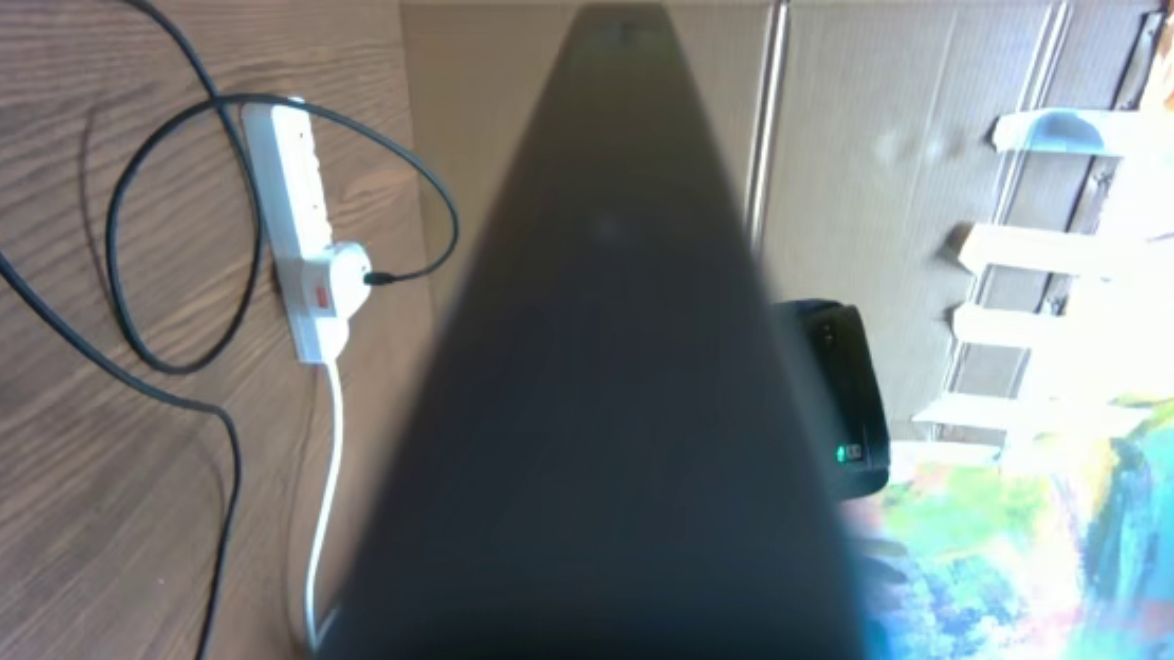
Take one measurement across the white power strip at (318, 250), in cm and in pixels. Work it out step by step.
True size: about 19.4 cm
Opposite edges: (283, 105), (342, 346)
Apparent size = sqrt((342 - 283)^2 + (346 - 105)^2) = 248 px
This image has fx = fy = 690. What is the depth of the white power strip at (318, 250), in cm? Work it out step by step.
Distance from the camera = focal length * true size / apparent size = 690 * 19.4 / 248 = 54.0 cm
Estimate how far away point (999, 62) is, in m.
0.789
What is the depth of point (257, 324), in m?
0.494
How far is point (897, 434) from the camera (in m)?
1.038
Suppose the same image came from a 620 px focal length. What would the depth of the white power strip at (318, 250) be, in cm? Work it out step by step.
Distance from the camera = focal length * true size / apparent size = 620 * 19.4 / 248 = 48.5 cm
